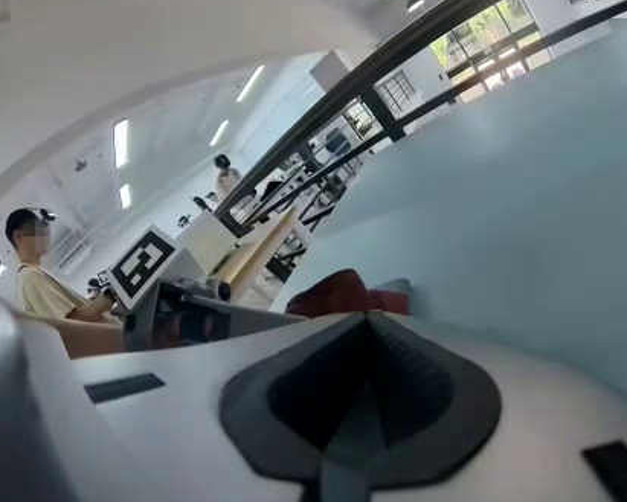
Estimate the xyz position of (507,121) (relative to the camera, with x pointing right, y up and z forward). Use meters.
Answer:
(0.306, 0.198, 0.243)

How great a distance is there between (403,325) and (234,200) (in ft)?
5.14

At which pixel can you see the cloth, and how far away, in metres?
[331, 296], 0.163 metres

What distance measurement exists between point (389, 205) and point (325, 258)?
0.14 metres

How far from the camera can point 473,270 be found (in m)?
0.16

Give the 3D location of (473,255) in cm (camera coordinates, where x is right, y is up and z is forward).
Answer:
(13.4, -0.9, 16.8)

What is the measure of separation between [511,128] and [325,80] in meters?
5.75

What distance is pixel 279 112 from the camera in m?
5.16

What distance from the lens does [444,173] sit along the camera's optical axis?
0.949ft

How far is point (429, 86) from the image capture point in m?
4.94

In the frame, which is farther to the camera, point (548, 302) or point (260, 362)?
point (548, 302)

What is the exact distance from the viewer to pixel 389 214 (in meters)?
0.33

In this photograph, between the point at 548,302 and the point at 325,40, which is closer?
the point at 548,302

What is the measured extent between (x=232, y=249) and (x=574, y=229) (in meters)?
1.35

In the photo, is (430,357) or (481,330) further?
(481,330)

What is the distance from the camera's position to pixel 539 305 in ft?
0.34

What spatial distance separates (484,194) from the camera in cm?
19.9

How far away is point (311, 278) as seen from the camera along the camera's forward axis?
370 millimetres
